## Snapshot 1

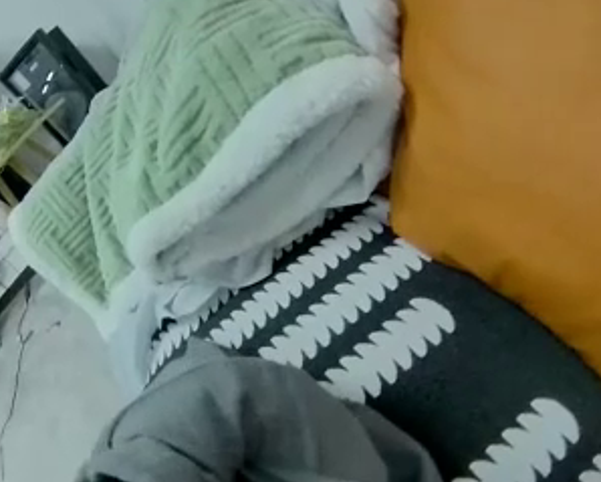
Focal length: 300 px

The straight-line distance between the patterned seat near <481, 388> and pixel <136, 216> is 32.8 cm.
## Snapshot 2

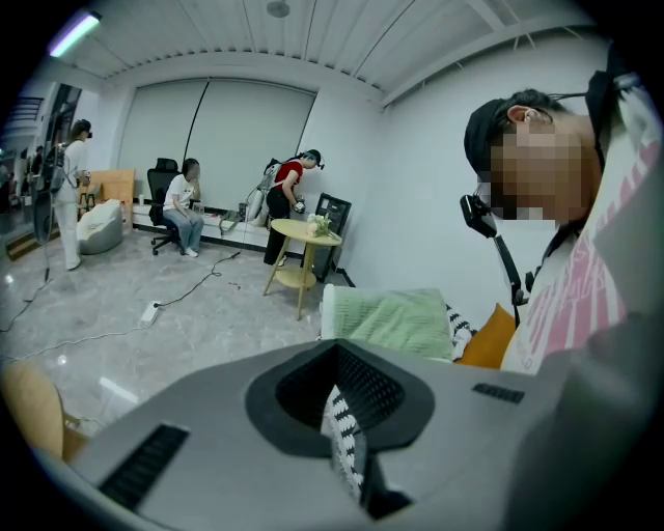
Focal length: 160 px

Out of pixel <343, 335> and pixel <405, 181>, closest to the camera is pixel <343, 335>.
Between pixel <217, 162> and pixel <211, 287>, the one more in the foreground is pixel <211, 287>.
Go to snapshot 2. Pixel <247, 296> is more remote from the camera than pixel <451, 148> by 41.9 cm.
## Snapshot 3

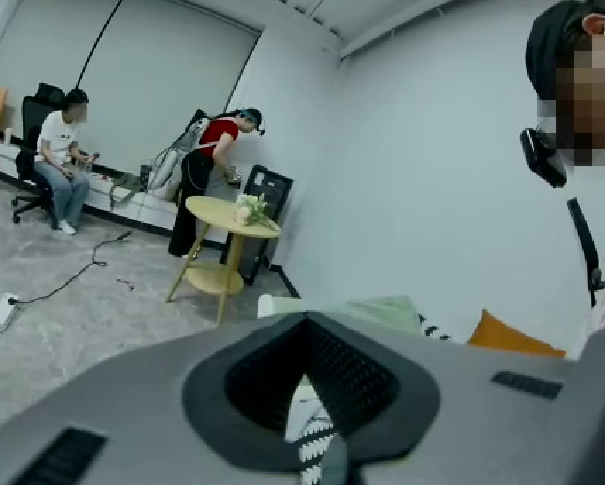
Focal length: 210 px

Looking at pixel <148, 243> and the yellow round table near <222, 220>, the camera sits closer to the yellow round table near <222, 220>.
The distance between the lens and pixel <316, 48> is 162.5 cm.
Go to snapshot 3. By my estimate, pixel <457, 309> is 72.4 cm from the camera.
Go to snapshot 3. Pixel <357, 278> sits 124.1 cm from the camera.
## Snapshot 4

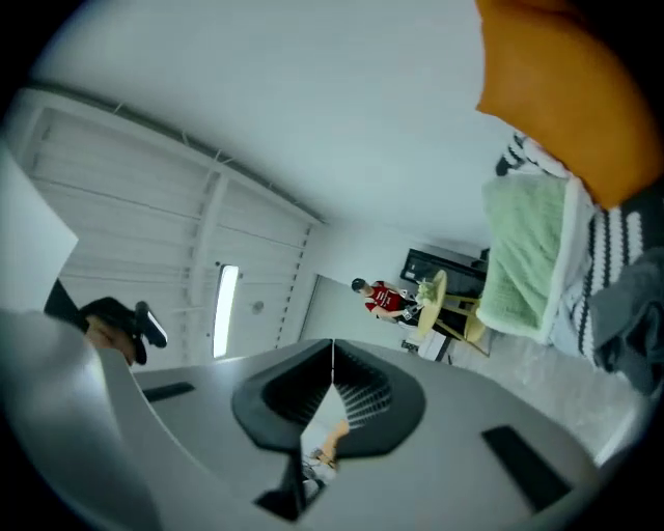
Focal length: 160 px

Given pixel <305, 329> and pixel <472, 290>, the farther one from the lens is pixel <305, 329>.
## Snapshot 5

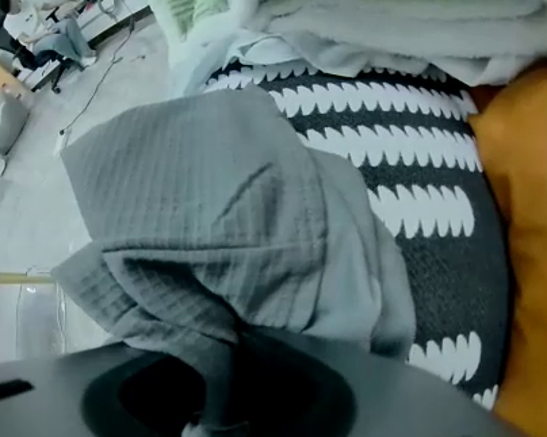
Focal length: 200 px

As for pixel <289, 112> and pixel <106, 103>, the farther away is pixel <106, 103>.
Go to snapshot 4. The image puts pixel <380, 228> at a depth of 212.1 cm.
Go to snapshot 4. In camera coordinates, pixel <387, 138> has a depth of 59.8 cm.
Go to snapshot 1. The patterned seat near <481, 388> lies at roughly 18.8 cm from the camera.
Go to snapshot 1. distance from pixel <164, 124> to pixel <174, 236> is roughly 10.3 cm
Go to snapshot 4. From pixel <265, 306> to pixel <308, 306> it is 81.9 cm.
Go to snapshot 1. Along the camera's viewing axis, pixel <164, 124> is 24.7 cm out.
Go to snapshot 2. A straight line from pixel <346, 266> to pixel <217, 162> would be 220.6 cm long.
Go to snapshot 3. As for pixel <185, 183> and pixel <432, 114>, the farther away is pixel <185, 183>.
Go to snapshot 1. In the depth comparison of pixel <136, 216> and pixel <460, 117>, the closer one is pixel <460, 117>.
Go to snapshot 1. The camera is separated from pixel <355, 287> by 28.3 cm.
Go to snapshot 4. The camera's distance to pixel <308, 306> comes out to 275.0 cm.
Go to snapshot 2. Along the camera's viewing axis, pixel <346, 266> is 210.1 cm out.
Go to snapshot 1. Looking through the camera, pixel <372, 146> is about 25.8 cm away.
